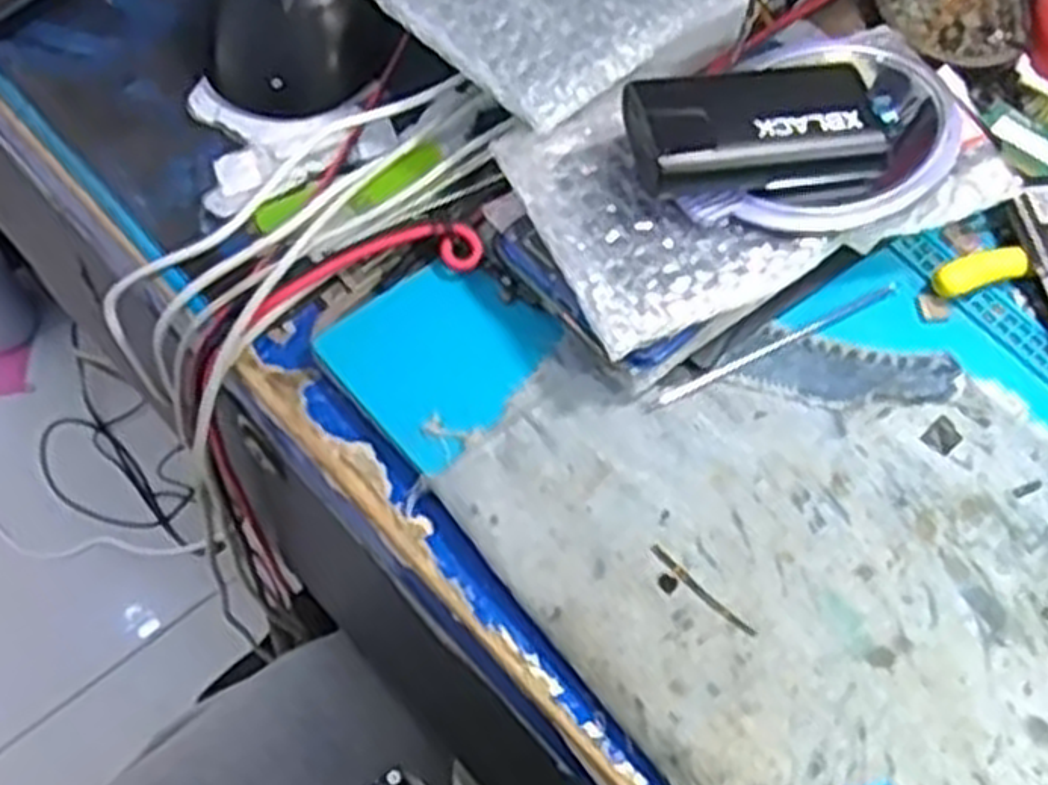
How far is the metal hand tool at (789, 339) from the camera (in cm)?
40.5
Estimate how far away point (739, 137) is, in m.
0.382
